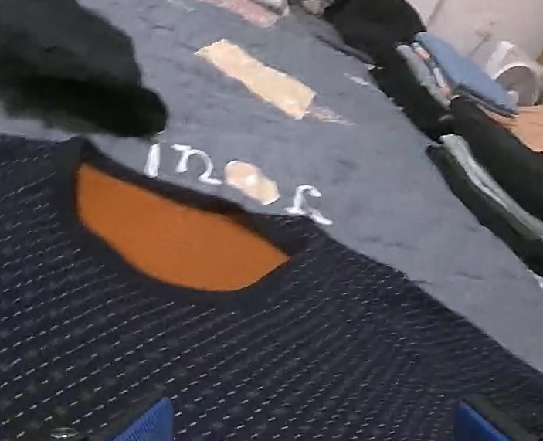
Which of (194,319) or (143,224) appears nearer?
(194,319)

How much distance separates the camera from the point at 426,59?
4.042ft

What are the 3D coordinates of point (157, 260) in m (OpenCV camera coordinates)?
(-0.072, 0.025, 0.358)

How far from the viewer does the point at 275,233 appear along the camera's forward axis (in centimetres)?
45.6

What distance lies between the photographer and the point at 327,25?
65.70 inches

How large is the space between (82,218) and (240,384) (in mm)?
147

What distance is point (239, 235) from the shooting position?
43.8 cm

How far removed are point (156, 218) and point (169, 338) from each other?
0.408ft

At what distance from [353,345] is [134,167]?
0.22 m

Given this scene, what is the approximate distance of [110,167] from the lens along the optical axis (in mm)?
414

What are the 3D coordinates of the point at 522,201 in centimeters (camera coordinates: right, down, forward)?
(36.3, -3.1, 78.5)

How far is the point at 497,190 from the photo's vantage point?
2.754ft

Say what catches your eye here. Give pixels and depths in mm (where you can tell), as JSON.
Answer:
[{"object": "dark blue dotted sweater", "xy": [5, 311], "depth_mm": 250}, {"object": "grey bed cover", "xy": [360, 157]}]

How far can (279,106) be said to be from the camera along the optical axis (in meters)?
0.81

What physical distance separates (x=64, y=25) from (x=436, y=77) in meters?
0.88

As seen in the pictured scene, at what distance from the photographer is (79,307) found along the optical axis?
0.28 m

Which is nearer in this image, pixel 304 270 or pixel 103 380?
pixel 103 380

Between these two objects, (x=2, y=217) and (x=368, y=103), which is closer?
(x=2, y=217)
